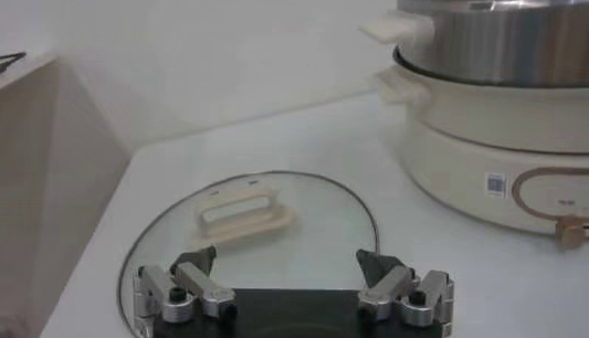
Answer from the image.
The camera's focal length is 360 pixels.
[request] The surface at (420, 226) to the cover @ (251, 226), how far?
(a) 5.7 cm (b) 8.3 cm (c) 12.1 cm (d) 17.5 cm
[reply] d
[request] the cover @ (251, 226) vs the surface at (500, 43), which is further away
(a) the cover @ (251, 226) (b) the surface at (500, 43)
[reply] a
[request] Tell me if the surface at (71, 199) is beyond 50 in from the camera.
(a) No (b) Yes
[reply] a
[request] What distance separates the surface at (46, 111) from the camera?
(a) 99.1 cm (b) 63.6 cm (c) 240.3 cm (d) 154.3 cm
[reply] b
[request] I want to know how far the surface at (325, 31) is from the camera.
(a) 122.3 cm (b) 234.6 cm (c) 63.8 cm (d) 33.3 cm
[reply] c
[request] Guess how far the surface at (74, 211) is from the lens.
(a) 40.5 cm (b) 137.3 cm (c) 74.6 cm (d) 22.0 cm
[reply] c
